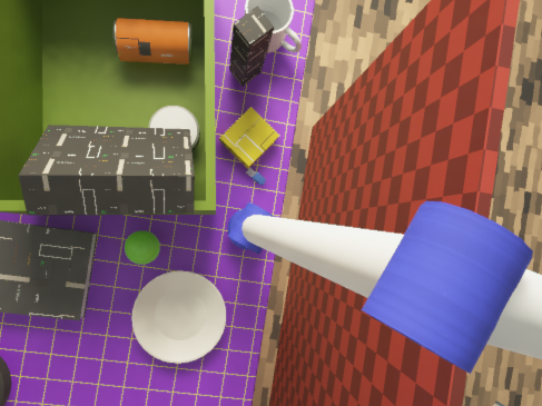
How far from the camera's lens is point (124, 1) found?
821 mm

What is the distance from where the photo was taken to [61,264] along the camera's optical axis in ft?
2.48

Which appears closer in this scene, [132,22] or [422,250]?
[422,250]

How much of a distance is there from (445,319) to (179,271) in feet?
2.12

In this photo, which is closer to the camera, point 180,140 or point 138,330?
point 180,140

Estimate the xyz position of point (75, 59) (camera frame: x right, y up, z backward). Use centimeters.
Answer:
(-33.2, 24.3, -80.5)

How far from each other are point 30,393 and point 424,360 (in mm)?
640

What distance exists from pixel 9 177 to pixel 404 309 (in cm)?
63.7

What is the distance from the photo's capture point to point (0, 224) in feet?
2.46

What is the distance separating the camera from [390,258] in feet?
0.75

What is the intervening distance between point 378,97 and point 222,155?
40.6 centimetres

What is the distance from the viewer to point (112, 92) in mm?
809

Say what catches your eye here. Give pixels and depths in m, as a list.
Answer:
- plate [178,316]: 0.797 m
- box [248,137]: 0.806 m

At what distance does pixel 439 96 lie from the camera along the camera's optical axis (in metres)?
0.71

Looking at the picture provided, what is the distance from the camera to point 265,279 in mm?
823

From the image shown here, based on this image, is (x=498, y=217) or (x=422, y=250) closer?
(x=422, y=250)

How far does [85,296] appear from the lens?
774 millimetres

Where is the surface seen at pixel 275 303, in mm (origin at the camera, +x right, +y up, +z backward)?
(18, -386, -1748)
